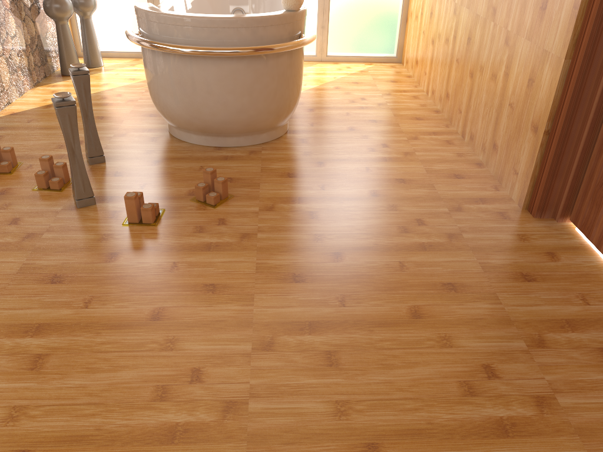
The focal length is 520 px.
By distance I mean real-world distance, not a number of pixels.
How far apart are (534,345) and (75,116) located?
6.04ft

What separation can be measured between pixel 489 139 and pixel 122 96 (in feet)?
7.76

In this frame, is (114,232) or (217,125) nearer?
(114,232)

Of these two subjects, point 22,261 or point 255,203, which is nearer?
point 22,261

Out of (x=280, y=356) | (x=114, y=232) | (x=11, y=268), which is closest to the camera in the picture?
(x=280, y=356)

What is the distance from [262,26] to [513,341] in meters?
1.73

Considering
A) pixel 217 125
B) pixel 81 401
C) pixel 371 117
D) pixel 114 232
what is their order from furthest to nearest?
pixel 371 117 → pixel 217 125 → pixel 114 232 → pixel 81 401

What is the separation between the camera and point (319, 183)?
2486mm

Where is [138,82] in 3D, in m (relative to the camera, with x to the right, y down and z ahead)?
(-1.19, -1.04, 3.80)

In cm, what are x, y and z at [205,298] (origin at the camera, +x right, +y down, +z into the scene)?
(-32, 24, 174)

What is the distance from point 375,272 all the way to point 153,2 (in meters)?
3.36

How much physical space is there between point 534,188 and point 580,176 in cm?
19

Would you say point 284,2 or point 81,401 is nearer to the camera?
point 81,401

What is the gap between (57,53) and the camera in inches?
157

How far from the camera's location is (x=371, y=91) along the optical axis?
378cm

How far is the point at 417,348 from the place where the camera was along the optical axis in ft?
5.14

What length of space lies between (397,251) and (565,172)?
80 cm

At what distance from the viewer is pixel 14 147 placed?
2747 millimetres

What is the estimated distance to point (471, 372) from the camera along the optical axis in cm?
149

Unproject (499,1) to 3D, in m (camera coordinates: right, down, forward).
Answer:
(0.97, -1.10, 2.55)

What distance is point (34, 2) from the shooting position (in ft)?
11.8

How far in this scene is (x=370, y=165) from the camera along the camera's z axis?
269 centimetres

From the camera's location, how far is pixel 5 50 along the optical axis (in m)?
3.20
